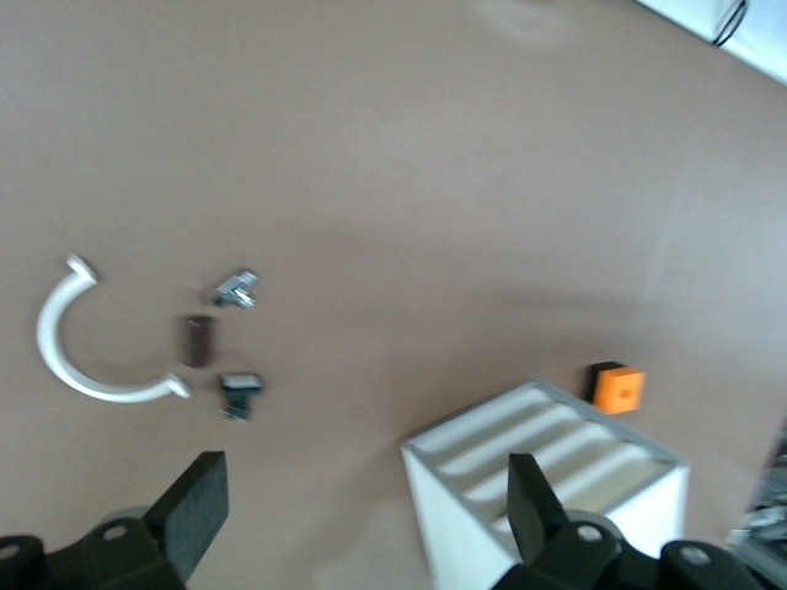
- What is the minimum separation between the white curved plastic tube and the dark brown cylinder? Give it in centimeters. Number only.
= 1.8
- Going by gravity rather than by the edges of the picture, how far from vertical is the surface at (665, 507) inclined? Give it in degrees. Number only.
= 89
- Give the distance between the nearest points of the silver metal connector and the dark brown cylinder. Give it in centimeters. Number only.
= 1.6
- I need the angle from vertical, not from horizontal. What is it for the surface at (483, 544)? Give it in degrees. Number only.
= 2
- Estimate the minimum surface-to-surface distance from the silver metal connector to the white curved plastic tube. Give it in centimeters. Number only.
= 9.2
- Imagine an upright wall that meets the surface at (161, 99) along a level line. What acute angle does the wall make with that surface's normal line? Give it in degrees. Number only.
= 0
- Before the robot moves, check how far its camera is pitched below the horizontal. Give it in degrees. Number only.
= 61
